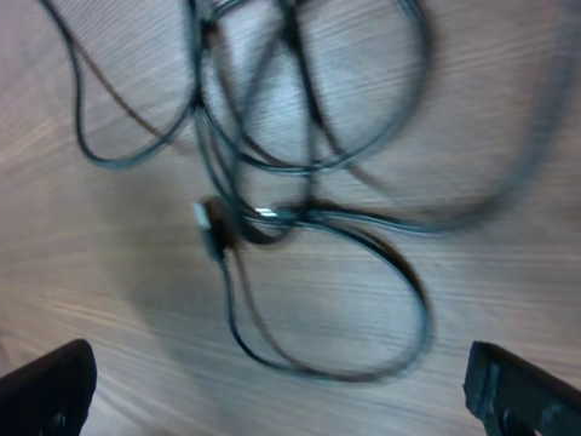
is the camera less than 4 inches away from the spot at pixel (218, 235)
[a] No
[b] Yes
a
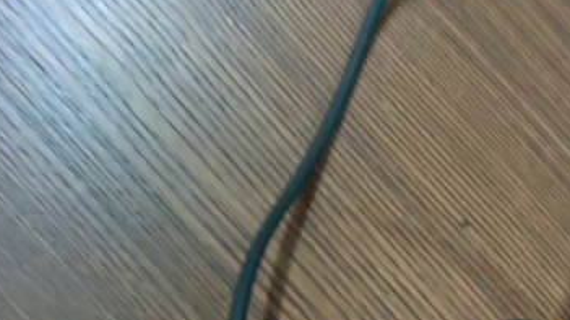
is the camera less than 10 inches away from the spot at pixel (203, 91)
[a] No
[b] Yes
b
